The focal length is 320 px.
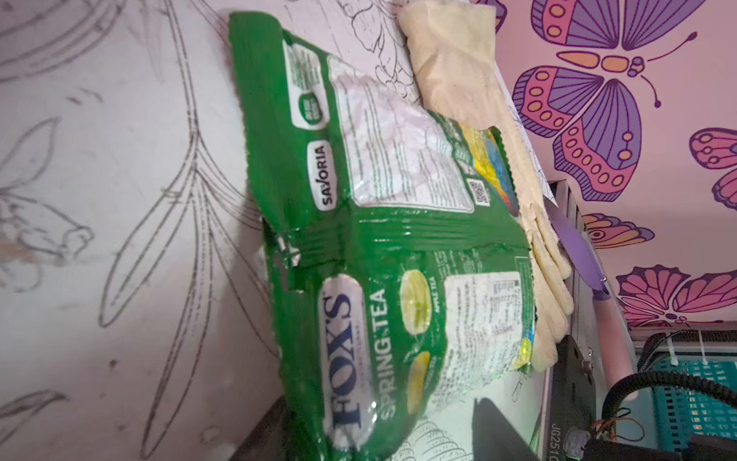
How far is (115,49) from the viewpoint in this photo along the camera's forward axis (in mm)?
89

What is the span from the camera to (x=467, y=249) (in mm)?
117

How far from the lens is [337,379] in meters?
0.085

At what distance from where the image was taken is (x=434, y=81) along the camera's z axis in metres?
0.191

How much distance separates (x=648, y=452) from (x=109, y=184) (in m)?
0.290

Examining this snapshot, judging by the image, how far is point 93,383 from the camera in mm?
74

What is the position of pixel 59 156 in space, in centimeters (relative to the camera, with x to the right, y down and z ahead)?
(-6.9, -1.6, 7.7)

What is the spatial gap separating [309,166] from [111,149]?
4.9 centimetres

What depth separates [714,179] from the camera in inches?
12.89

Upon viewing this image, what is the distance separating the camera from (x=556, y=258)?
275 mm

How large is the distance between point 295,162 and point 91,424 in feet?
0.245

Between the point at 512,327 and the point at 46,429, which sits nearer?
the point at 46,429

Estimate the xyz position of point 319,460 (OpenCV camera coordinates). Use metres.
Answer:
(-0.012, 0.053, 0.080)

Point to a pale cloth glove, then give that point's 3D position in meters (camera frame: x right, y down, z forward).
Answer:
(460, 63), at (0.064, -0.108, 0.221)

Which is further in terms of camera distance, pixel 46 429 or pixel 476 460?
pixel 476 460

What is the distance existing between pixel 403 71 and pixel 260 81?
0.108 m

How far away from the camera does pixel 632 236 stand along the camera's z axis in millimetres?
405

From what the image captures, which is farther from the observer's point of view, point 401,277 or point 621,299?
point 621,299
